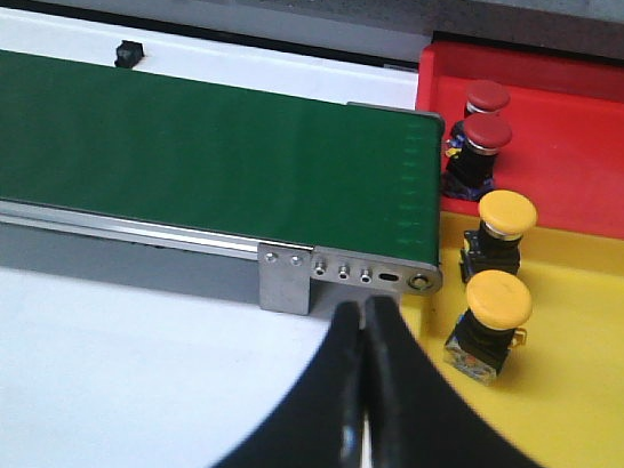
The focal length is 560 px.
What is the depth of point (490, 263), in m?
0.385
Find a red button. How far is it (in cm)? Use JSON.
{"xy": [488, 95], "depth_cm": 46.1}
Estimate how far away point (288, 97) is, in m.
0.444
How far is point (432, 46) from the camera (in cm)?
59.4
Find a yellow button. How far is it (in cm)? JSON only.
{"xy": [498, 299], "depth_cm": 31.8}
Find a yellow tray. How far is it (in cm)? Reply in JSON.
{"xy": [615, 388], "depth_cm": 36.5}
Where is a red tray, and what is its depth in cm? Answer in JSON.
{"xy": [618, 152], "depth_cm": 54.5}
